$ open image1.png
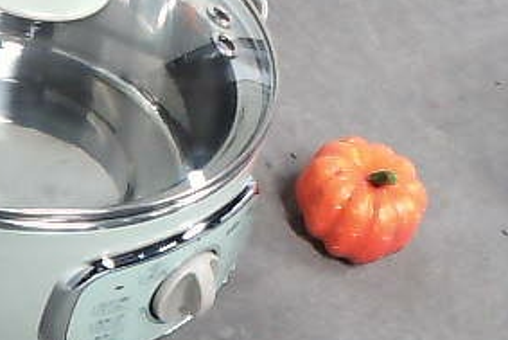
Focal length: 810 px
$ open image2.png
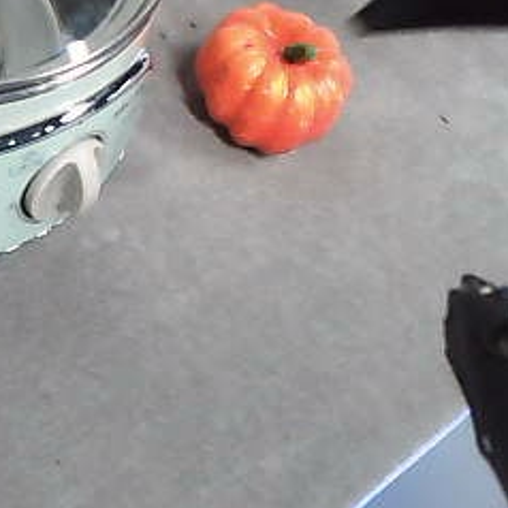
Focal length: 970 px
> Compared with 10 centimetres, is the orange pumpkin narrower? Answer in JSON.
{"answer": true}
